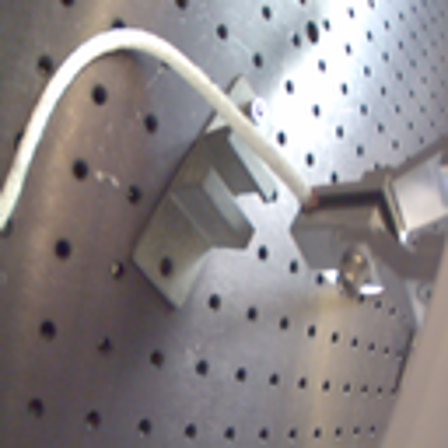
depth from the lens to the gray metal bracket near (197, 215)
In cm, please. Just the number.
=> 16
